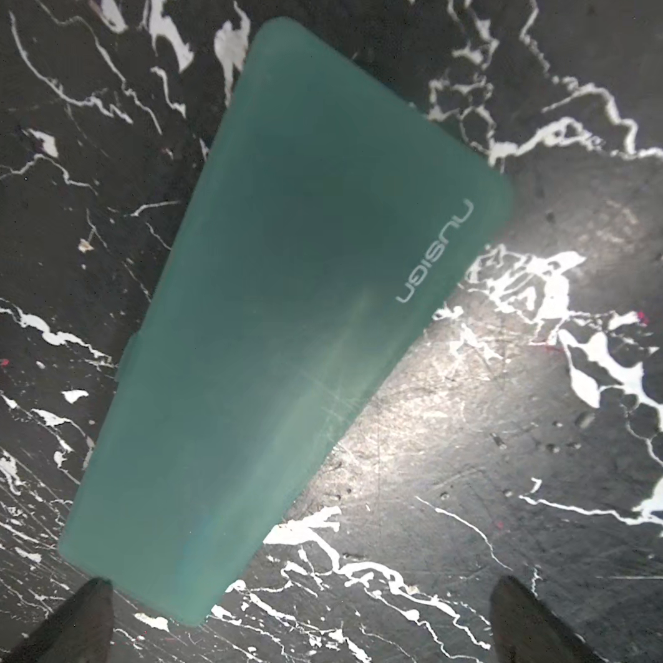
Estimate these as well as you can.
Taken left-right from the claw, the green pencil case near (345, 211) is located 1 cm to the right.
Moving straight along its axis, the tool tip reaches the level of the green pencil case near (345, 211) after 4 cm.
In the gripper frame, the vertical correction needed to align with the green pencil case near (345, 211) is 7 cm up.
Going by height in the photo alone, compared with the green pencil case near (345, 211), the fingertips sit lower.
